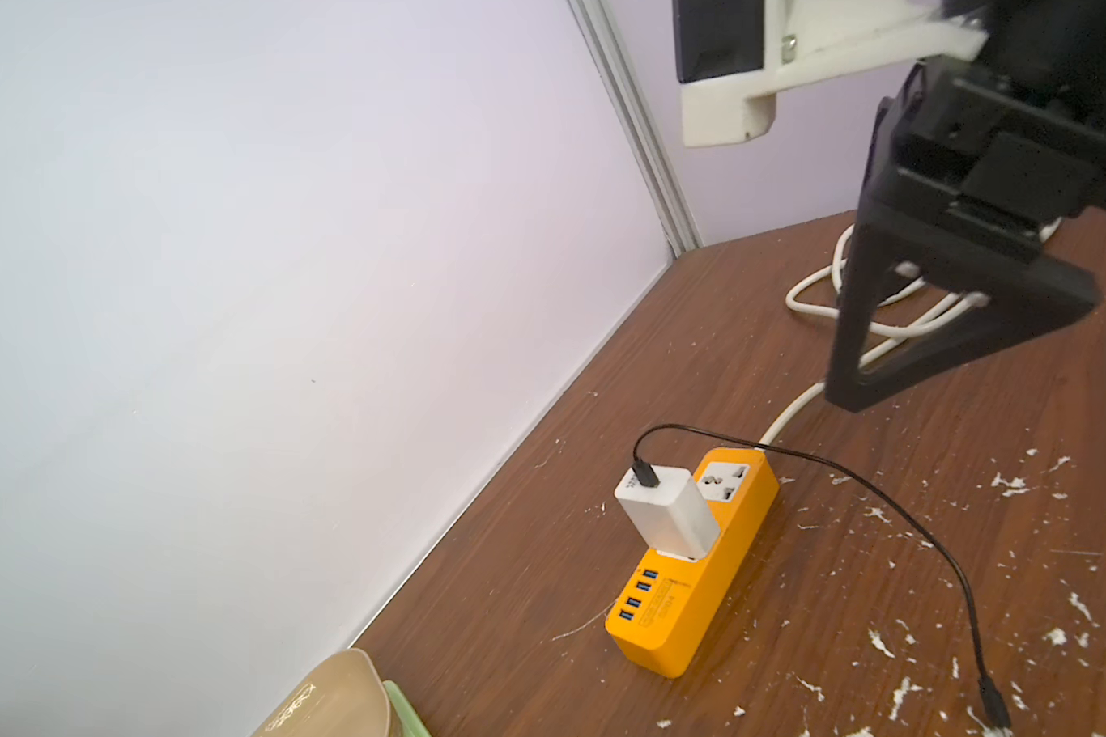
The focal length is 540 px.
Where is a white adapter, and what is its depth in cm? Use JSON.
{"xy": [669, 512], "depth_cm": 33.2}
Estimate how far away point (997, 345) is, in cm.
17.1
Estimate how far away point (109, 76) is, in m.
0.42
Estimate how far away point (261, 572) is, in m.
0.53
